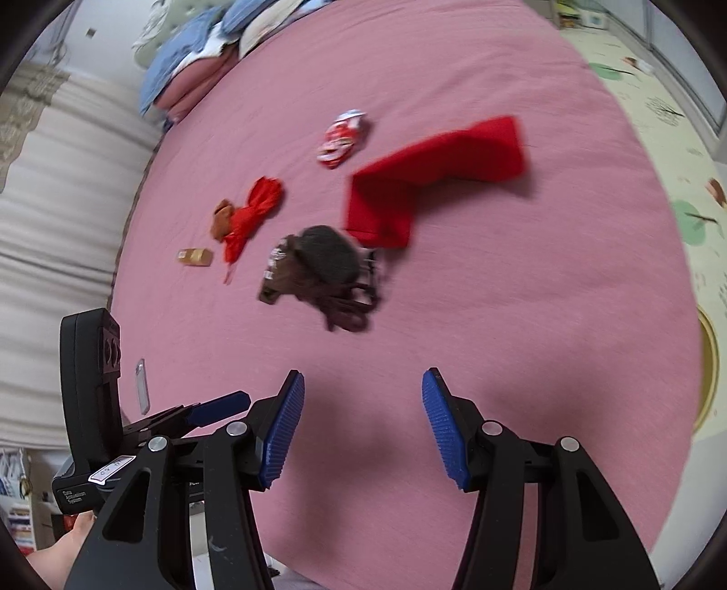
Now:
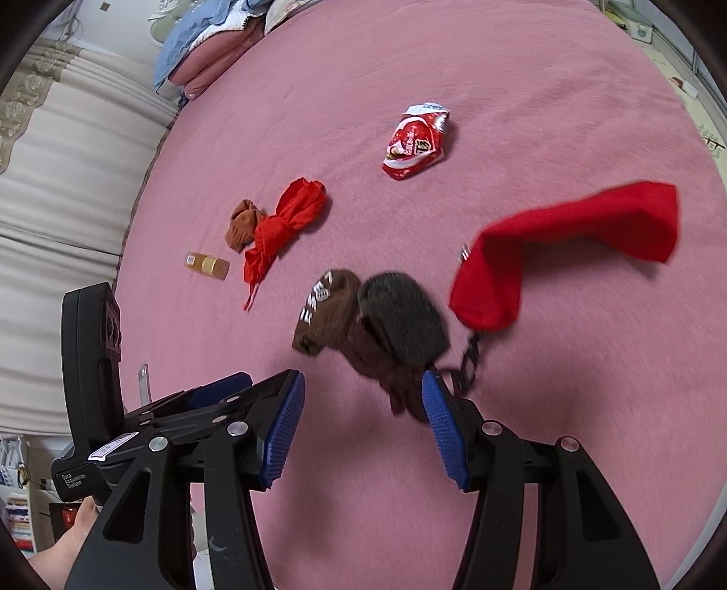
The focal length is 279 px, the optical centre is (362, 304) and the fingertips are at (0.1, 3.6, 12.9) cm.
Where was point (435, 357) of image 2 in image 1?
[352, 278]
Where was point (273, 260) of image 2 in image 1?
[246, 241]
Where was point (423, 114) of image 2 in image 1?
[347, 118]
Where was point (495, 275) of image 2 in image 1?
[371, 204]
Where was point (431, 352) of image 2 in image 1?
[348, 274]
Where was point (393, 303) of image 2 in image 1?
[316, 241]
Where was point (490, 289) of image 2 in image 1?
[366, 212]
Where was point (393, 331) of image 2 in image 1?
[317, 260]
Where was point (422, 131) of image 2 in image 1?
[344, 131]
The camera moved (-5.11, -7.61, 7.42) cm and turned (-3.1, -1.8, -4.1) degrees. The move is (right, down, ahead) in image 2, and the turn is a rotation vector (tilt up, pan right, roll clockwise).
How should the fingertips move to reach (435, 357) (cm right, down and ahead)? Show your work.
Match in image 1: (352, 278)
Lens distortion: small
Without the rotation = (352, 278) rotated by (3.1, 1.8, 4.1) degrees = (363, 262)
Shift in y = 262 - 357 = -95 px
Pixels from centre = 262 - 304 = -42 px
Depth = (focal length * move down - pixels from centre * move ahead) / shift = (279 * (-7.61) - (-42) * 7.42) / (-95) = (-2123.19 - (-311.64)) / (-95) = -1811.55 / (-95) = 19.1 cm
Right of the camera ≈ 5.2 cm
Down from the camera ≈ 3.7 cm
From the fingertips = (right, down, depth) - fingertips = (5.2, 3.7, 19.1) - (0.1, 3.6, 12.9) = (5.1, 0.1, 6.2) cm
Between the fingers? no
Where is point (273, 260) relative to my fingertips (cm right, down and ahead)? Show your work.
Match in image 1: (246, 241)
Lens distortion: too large to triangulate
Estimated depth ≈ 32.2 cm
Right of the camera ≈ -10.7 cm
Down from the camera ≈ -5.3 cm
From the fingertips = (right, down, depth) - fingertips = (-10.7, -5.3, 32.2) - (0.1, 3.6, 12.9) = (-10.8, -8.9, 19.3) cm
Between the fingers? no
